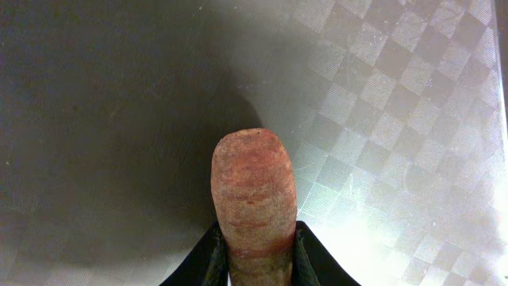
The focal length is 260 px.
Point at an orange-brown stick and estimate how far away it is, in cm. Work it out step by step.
Pixel: (252, 179)
Edge pixels: (216, 211), (295, 204)
Apparent size = √((295 − 216)² + (211 − 204)²) = 79 px
Actual size ≈ 2.5 cm
Depth = focal length × actual size / apparent size = 260 × 2.5 / 79 = 8.2 cm
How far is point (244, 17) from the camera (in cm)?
8.8
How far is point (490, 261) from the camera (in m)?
0.13
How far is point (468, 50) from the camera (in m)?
0.10
